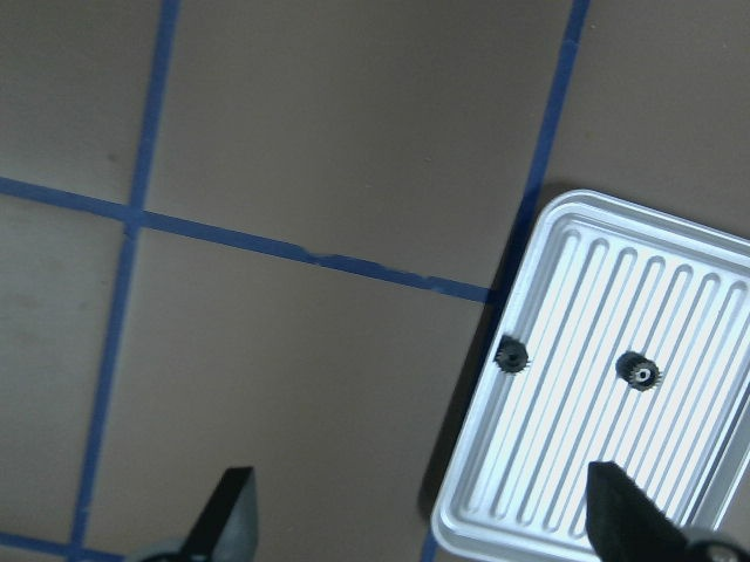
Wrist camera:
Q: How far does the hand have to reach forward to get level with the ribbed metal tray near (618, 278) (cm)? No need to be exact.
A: 20 centimeters
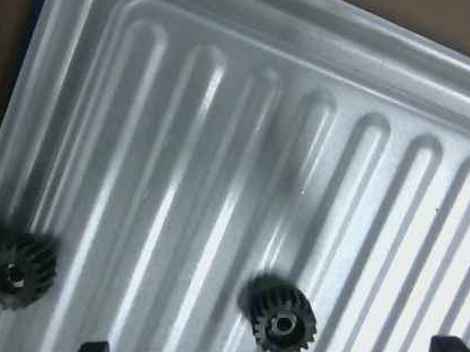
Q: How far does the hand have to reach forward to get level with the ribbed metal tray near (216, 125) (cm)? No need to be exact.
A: 2 centimeters
